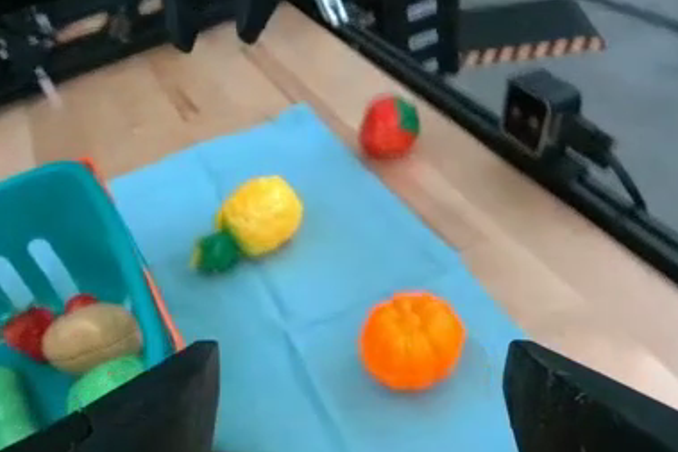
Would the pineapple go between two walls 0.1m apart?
yep
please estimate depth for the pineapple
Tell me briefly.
0.371m, roughly.
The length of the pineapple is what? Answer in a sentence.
That's around 0.081m.
